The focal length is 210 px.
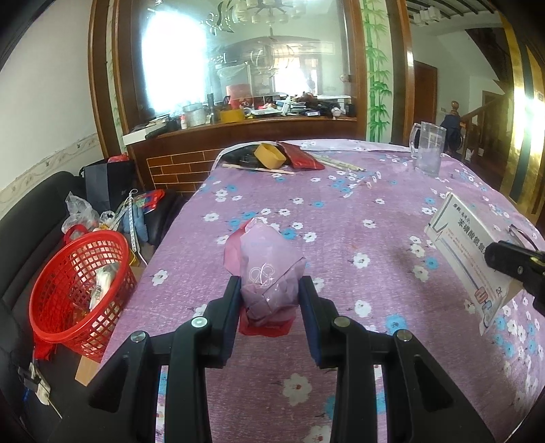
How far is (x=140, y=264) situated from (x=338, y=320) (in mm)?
767

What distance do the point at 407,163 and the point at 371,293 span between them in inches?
19.91

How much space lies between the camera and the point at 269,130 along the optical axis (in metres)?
0.805

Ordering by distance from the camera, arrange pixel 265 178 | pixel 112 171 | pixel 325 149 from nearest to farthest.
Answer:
pixel 265 178 < pixel 325 149 < pixel 112 171

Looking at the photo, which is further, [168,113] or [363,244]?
[168,113]

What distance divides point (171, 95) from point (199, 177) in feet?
1.806

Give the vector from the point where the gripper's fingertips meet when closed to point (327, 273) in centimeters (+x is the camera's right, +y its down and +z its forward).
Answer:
(6.3, 1.7, 9.3)

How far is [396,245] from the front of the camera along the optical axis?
0.248m

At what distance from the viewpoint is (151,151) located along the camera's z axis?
0.932m

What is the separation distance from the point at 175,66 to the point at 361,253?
4.172 feet

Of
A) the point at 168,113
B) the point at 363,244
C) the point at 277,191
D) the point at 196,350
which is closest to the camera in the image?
the point at 196,350

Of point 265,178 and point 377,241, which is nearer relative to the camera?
point 377,241

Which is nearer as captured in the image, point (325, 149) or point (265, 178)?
point (265, 178)

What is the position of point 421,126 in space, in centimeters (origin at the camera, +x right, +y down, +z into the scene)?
(42.2, -28.3, 42.3)

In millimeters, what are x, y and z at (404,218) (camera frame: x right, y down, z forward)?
(224, -14, 299)

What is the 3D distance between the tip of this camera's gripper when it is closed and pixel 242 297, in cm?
2.9

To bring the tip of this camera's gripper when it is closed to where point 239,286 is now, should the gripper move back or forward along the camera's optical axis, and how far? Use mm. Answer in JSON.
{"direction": "back", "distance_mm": 24}

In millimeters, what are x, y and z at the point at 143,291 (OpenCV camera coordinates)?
(-150, 76, 206)

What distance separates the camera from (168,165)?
96.0 centimetres

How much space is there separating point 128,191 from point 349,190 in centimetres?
113.6

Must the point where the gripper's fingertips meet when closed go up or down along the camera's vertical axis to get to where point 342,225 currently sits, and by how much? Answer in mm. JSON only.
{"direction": "up", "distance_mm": 37}

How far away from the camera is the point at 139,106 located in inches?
36.29

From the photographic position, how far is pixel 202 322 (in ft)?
0.250

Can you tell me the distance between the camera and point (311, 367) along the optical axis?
0.140 metres

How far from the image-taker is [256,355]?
0.153m

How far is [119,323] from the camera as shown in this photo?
6.66 inches

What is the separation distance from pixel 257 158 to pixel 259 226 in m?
0.380
